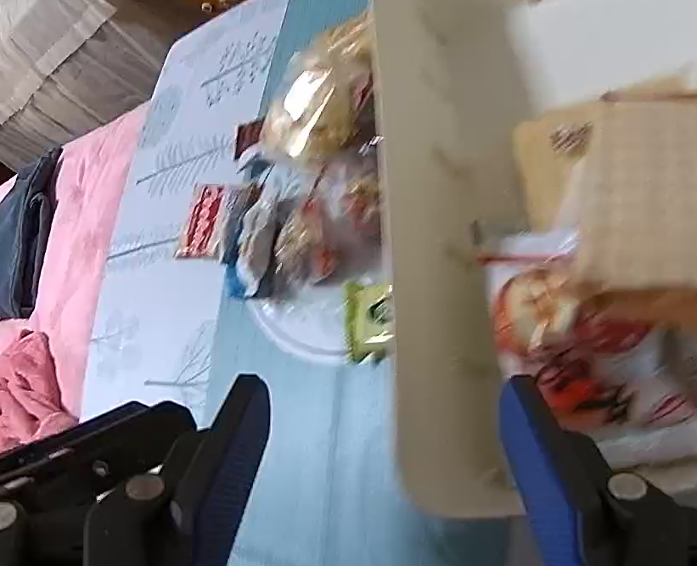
| the point at (658, 377) depth from viewpoint (cm) | 17.1 |
| the point at (678, 433) depth from viewpoint (cm) | 16.1 |
| the point at (229, 52) depth from viewpoint (cm) | 50.8 |
| the point at (496, 147) depth from viewpoint (cm) | 28.9 |
| the point at (570, 198) depth from viewpoint (cm) | 22.4 |
| the point at (323, 210) depth from viewpoint (cm) | 30.4 |
| depth reading for the point at (247, 309) (cm) | 37.3 |
